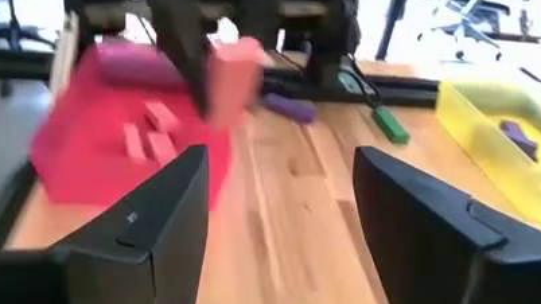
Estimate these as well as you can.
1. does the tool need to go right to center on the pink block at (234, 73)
No
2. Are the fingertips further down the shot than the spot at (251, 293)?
No
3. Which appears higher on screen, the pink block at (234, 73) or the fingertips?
The pink block at (234, 73)
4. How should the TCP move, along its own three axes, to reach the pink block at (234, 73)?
2.0 cm to the left, then 2.6 cm down, then 14.7 cm forward
